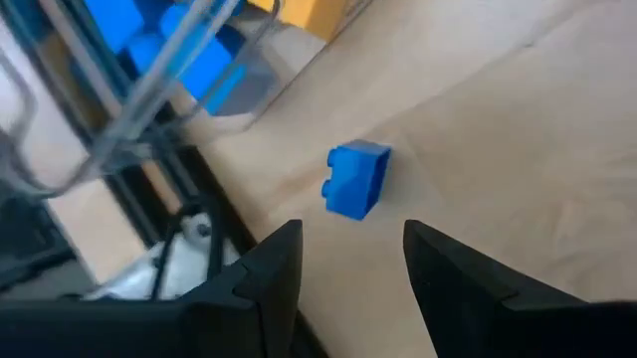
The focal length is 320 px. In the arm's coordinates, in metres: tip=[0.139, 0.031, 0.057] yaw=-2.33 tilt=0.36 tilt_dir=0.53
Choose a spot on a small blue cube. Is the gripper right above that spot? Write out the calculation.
Small blue cube: at (357, 179)
Going straight down, the gripper lands at: (380, 194)
Gap right in the picture ≈ -0.008 m
Gap up in the picture ≈ 0.010 m
Picture right, in the arm's axes = (cos(yaw), sin(yaw)) = (cos(-2.33), sin(-2.33)) = (-0.688, -0.725)
Picture up, in the arm's axes = (-sin(yaw), cos(yaw)) = (0.725, -0.688)
Move = gap right * picture right + gap up * picture up = -0.008 * (-0.688, -0.725) + 0.010 * (0.725, -0.688) = (0.013, -0.001) m
New position = tip + move = (0.139, 0.031) + (0.013, -0.001) = (0.152, 0.030) m
Length of the move = sqrt(0.013^2 + (-0.001)^2) = 0.013 m
Lined up (within 0.02 m)? 0.013 < 0.02, so yes
